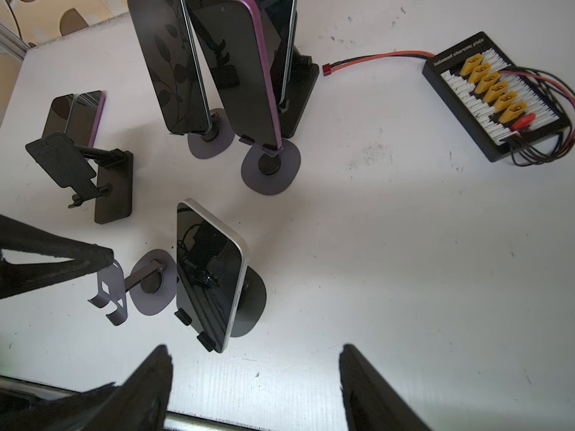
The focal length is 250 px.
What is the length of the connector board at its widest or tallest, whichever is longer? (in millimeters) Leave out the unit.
139
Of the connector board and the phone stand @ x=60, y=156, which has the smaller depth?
connector board
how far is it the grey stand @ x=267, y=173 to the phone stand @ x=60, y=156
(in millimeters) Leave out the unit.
290
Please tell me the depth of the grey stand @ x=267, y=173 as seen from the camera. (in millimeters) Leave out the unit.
348
